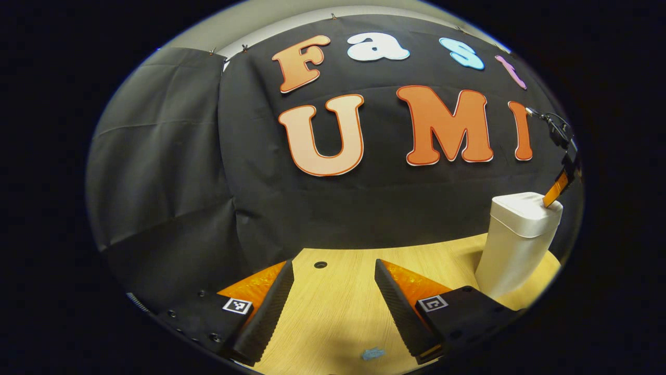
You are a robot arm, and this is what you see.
Pixel (388, 250) is at a depth of 51 centimeters.
Comparing pixel (204, 160) and the table at (338, 307), the smaller distance from the camera belongs to the table at (338, 307).
Of pixel (250, 223) and pixel (377, 109), the one nearer the lens is pixel (377, 109).
Measured in 3D, the distance from pixel (204, 160) to the table at (338, 307) is 62 centimeters.
The distance between the lens and pixel (284, 155) is 51 centimeters.
The camera is separated from pixel (238, 85) by 46 centimeters.
